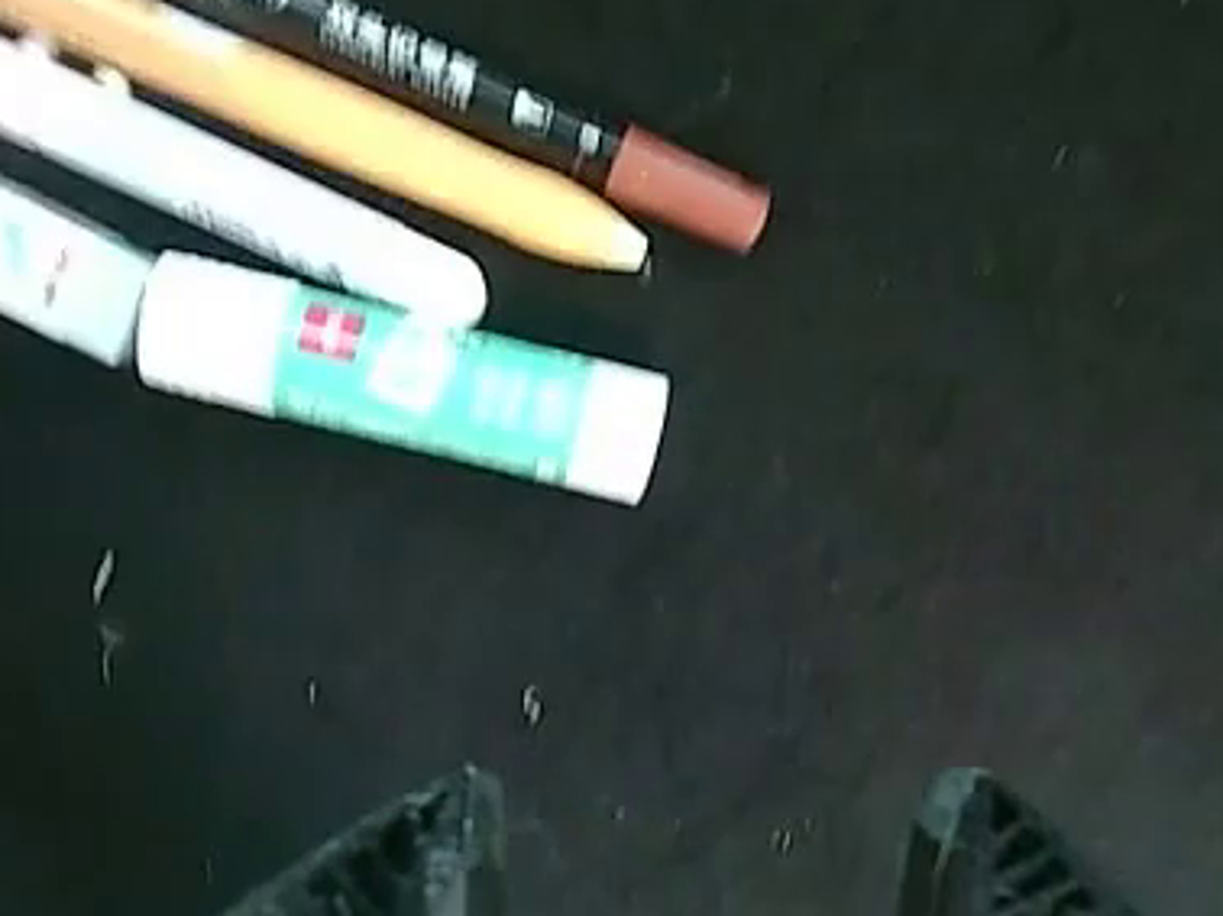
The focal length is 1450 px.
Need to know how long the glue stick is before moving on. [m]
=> Probably 0.083 m.
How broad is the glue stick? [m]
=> My estimate is 0.020 m.
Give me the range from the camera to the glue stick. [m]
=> I'd estimate 0.226 m.
